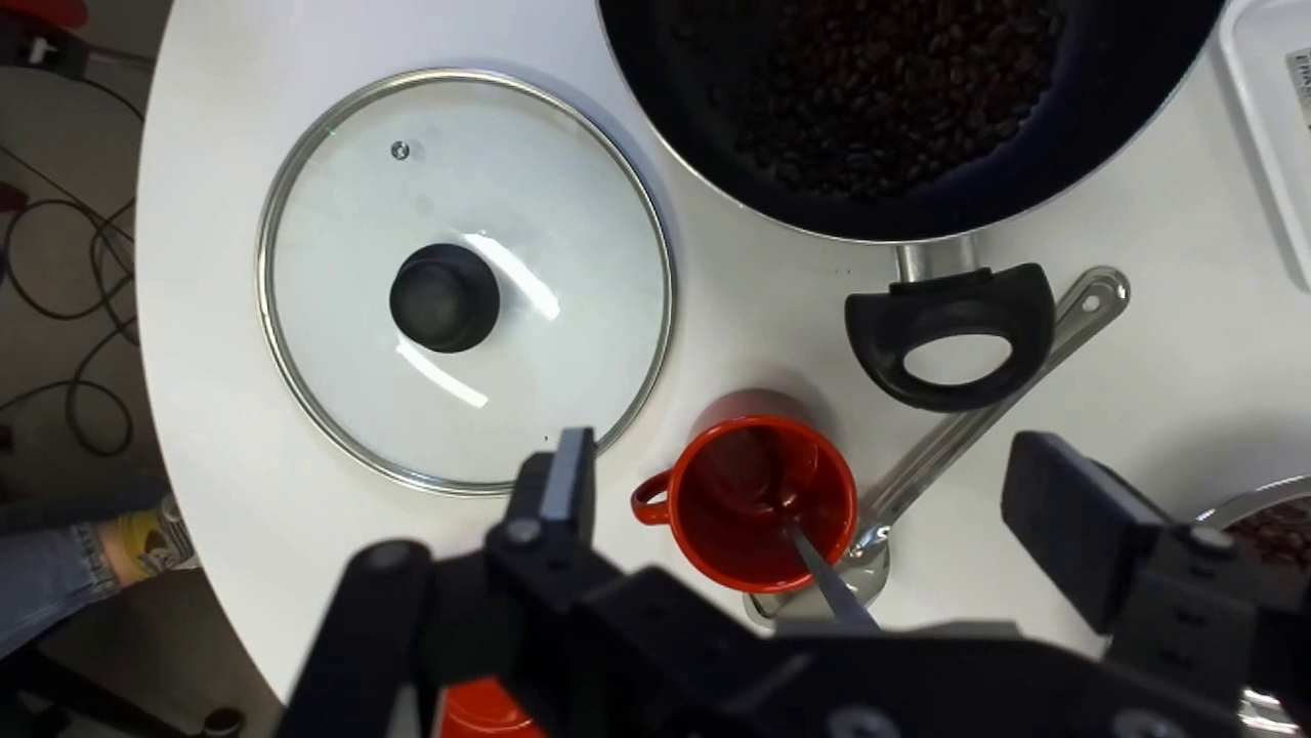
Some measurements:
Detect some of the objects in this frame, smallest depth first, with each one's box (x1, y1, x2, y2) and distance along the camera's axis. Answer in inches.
- black frying pan: [598, 0, 1224, 412]; 13.7 in
- metal spoon: [785, 517, 880, 631]; 14.0 in
- glass pot lid: [258, 70, 674, 494]; 15.9 in
- metal ladle: [744, 266, 1131, 627]; 16.2 in
- red mug: [631, 389, 857, 593]; 17.5 in

